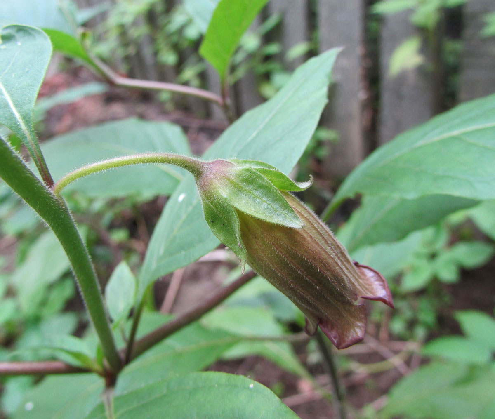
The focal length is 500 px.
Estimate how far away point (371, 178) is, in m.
0.089
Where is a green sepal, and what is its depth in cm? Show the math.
Pixel: (274, 175)
Opposite edges: (231, 158), (306, 188)
Size in pixels = √((306 − 231)² + (188 − 158)²) = 81 px
True size ≈ 1.0 cm
Distance = focal length × true size ÷ size in pixels = 500 × 1.0 ÷ 81 = 6.2 cm
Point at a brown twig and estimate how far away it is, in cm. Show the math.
Pixel: (154, 84)
Opposite edges: (97, 69), (222, 101)
Size in pixels = √((222 − 97)² + (101 − 69)²) = 129 px
True size ≈ 3.1 cm
Distance = focal length × true size ÷ size in pixels = 500 × 3.1 ÷ 129 = 12.0 cm
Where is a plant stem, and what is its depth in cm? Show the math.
Pixel: (128, 161)
Opposite edges: (53, 187), (200, 160)
Size in pixels = √((200 − 53)² + (187 − 160)²) = 149 px
True size ≈ 1.8 cm
Distance = focal length × true size ÷ size in pixels = 500 × 1.8 ÷ 149 = 6.0 cm
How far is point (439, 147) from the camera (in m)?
0.083
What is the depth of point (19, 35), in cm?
7.2
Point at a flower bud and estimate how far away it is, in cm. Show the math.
Pixel: (289, 245)
Opposite edges: (206, 163), (365, 326)
Size in pixels = √((365 − 206)² + (326 − 163)²) = 228 px
True size ≈ 3.0 cm
Distance = focal length × true size ÷ size in pixels = 500 × 3.0 ÷ 228 = 6.6 cm
